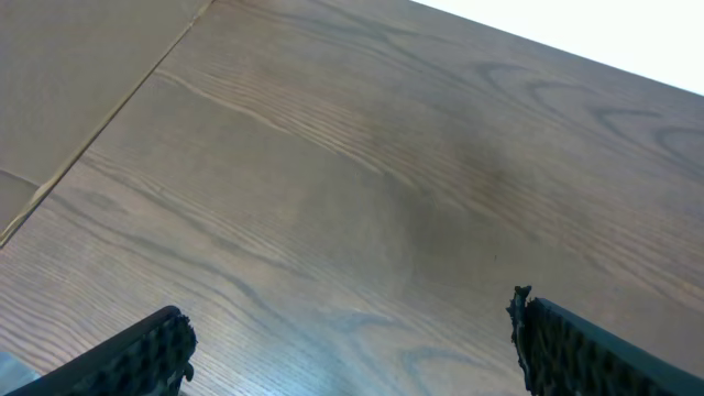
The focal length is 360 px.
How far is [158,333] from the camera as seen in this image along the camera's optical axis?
0.264 feet

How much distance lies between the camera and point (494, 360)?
446 mm

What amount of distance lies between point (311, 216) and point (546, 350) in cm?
46.2

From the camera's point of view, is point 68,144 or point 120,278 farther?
point 68,144

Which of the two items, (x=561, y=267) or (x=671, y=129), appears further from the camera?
(x=671, y=129)

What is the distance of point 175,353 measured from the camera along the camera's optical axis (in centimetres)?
8.8

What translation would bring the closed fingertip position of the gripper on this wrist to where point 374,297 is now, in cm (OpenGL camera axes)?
(2.7, -10.1, -38.6)

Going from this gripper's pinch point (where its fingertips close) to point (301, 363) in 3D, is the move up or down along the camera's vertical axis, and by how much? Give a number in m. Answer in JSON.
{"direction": "down", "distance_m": 0.179}

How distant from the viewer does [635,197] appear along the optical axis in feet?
1.704

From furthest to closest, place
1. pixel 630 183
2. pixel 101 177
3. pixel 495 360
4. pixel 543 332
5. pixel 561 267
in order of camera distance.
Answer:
pixel 101 177
pixel 630 183
pixel 561 267
pixel 495 360
pixel 543 332

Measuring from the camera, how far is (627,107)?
57.7cm

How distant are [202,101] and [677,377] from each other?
2.203 feet

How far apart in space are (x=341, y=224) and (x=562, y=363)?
452 mm

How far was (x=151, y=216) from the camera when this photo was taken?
0.541 meters

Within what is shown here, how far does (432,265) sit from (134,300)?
41.8 centimetres

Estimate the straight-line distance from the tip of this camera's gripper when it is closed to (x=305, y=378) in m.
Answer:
0.408

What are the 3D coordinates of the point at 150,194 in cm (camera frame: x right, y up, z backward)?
(-32.0, 0.5, -55.4)

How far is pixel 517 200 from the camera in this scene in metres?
0.525

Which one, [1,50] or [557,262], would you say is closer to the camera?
[557,262]

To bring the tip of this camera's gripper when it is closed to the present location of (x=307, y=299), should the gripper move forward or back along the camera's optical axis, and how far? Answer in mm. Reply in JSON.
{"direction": "forward", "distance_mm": 389}

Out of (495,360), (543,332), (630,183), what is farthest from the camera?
(630,183)

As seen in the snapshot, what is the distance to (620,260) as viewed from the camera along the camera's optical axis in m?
0.486

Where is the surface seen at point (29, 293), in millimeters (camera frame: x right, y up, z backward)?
(-466, -137, -505)

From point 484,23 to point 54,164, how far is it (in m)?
0.782

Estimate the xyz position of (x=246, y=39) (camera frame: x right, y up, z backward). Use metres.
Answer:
(-0.204, 0.298, -0.667)

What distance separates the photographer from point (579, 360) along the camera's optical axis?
2.75 inches

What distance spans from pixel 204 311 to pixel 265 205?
0.170 meters
